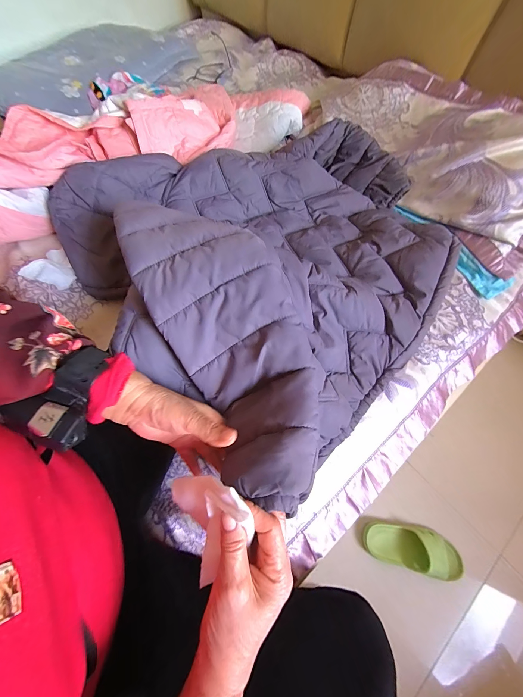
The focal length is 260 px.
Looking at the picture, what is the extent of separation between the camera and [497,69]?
0.64 metres

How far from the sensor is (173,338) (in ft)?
1.04

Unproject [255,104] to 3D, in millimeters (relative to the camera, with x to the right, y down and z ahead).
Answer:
(-19, -729, 767)

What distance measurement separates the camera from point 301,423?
0.27 metres

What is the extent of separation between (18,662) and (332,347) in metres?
0.42

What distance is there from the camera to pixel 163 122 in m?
0.60

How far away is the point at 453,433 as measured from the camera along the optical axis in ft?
2.80

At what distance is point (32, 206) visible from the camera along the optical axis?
0.55 meters

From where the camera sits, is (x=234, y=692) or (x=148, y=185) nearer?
(x=234, y=692)

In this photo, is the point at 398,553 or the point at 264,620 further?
the point at 398,553

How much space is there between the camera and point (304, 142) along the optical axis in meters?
0.57

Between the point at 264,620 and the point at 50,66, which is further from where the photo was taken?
the point at 50,66

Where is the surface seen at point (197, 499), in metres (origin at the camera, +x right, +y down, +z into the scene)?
(-0.061, 0.144, 0.257)

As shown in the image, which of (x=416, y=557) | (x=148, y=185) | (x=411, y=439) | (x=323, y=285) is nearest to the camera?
(x=323, y=285)

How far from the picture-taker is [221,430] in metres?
0.26

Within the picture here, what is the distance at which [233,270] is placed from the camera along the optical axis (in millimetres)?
326

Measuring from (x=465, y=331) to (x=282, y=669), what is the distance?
2.009 ft

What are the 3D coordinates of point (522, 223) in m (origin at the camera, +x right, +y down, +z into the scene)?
(0.544, -0.262, 0.539)

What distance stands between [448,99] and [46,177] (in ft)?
3.25

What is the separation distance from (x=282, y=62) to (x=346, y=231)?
0.93 m

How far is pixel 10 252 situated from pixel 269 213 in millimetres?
583

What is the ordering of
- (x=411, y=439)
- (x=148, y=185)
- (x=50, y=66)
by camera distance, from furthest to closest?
1. (x=50, y=66)
2. (x=148, y=185)
3. (x=411, y=439)

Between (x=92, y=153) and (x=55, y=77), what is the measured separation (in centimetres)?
49.2
